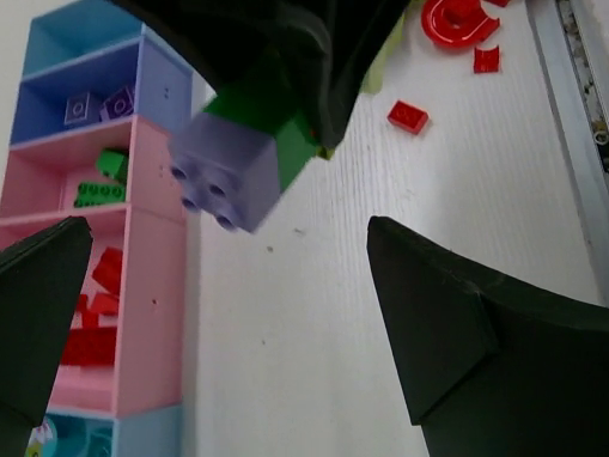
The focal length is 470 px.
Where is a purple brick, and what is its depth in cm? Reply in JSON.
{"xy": [224, 166], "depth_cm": 14.3}
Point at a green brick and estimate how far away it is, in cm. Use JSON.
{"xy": [113, 163], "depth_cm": 43.3}
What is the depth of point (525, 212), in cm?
29.6
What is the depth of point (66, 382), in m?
0.430
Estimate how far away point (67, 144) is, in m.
0.434
